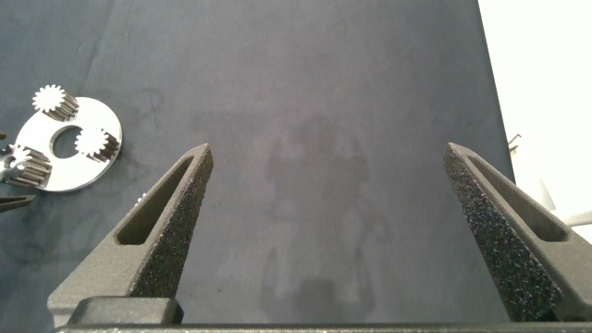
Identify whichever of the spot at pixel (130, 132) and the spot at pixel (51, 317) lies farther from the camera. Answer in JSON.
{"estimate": "spot at pixel (130, 132)"}

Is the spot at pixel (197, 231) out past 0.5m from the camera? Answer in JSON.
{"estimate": false}

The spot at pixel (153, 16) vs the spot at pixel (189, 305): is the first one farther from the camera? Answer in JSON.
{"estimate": true}

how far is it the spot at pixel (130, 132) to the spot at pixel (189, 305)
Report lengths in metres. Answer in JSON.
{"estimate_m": 0.25}

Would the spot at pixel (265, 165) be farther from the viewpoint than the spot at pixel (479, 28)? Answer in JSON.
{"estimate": false}

